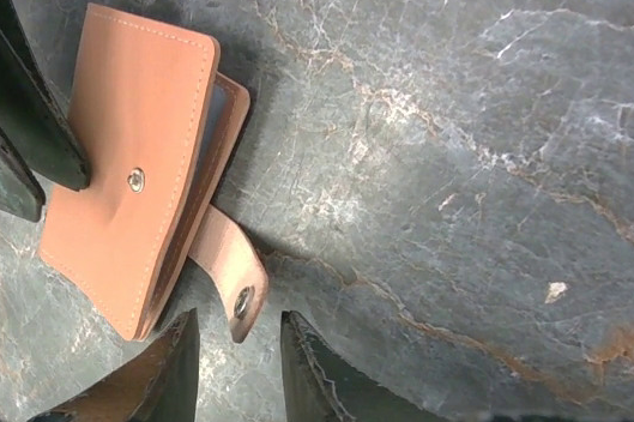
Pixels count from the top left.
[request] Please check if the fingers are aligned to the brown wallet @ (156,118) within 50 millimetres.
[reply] yes
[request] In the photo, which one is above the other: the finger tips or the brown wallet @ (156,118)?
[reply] the brown wallet @ (156,118)
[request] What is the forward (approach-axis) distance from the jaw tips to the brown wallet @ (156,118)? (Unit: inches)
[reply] 2.4 inches
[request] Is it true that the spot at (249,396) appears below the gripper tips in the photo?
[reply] yes
